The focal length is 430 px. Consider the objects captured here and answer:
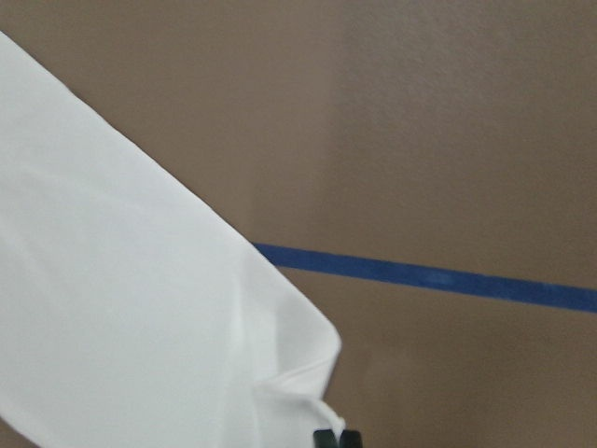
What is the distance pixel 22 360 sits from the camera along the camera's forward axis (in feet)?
0.856

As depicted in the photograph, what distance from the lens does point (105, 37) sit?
10.59 inches

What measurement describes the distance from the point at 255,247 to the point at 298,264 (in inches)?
1.01

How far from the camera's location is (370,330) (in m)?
0.220

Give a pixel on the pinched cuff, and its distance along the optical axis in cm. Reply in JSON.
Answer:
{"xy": [141, 327], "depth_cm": 24.6}

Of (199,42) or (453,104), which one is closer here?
(453,104)

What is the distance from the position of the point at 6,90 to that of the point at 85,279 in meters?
0.140

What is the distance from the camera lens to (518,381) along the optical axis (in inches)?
8.03

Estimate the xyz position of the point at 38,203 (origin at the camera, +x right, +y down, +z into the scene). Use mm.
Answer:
(-163, -12, 269)

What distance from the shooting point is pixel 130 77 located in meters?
0.263

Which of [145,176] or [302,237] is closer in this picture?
[302,237]

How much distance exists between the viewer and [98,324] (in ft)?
0.829

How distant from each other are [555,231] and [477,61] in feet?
0.304

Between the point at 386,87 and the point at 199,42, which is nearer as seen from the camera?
the point at 386,87

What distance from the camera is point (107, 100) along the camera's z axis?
0.265m

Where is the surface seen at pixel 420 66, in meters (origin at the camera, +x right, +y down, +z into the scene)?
(0.063, -0.081, 0.224)

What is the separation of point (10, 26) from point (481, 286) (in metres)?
0.334

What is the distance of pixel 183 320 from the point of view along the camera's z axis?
240mm
